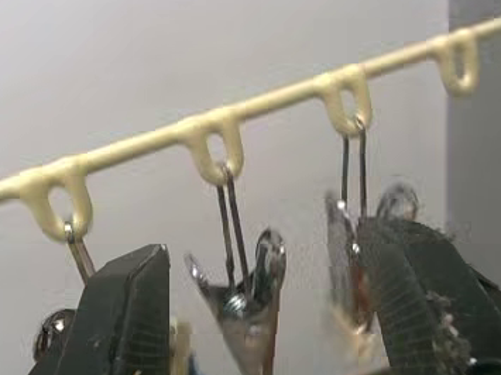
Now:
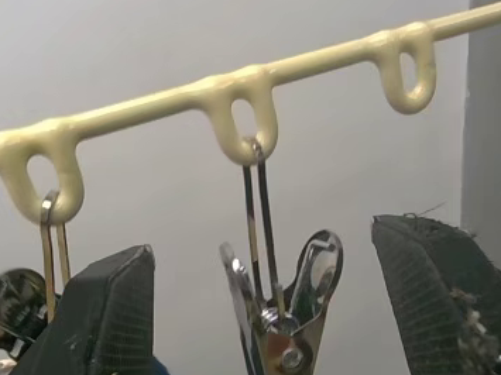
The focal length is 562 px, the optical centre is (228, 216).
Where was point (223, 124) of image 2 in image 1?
moved
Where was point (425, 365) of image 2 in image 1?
on the gripper
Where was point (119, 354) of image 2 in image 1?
on the gripper
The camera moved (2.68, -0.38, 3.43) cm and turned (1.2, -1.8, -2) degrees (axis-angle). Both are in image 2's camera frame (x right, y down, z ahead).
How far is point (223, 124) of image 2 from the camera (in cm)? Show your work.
In image 1: it moved, so can't triangulate
Depth by eye ≈ 14.4 cm
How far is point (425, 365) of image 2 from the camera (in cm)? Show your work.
In image 1: it moves with the camera, so can't triangulate
Depth by eye ≈ 8.4 cm
